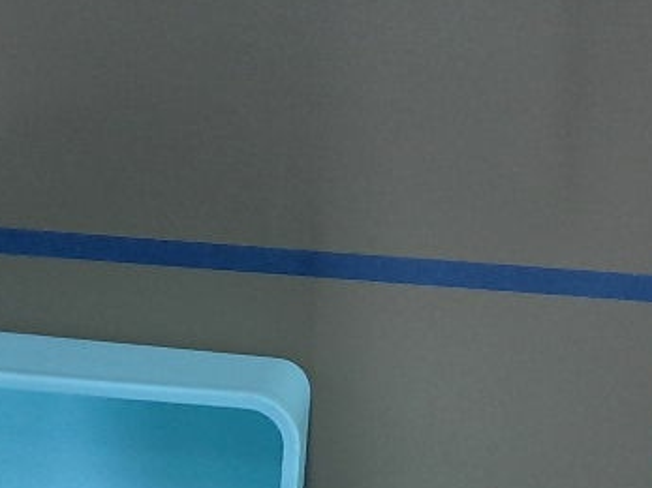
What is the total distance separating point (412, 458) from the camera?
33.7 centimetres

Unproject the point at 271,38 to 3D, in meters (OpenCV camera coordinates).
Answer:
(-0.020, -0.077, 0.334)

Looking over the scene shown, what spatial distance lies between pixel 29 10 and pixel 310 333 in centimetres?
16.2

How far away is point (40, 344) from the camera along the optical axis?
325 millimetres

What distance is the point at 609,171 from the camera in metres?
0.325

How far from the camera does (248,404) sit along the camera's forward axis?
0.822 ft

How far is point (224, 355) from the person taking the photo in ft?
1.092

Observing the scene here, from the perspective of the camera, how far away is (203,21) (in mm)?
336

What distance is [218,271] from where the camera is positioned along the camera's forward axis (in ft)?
1.114

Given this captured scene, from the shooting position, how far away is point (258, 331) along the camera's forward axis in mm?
339

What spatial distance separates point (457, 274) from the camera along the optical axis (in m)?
0.332

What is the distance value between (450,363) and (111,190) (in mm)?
147

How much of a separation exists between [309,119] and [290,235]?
4.5 cm

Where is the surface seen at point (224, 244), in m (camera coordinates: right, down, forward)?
(-0.039, 0.001, 0.339)

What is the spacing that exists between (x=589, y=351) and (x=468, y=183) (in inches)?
3.17

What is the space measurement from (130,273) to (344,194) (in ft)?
0.292

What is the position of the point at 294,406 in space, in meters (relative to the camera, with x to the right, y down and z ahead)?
(-0.011, 0.054, 0.285)

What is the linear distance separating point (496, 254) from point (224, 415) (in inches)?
4.82
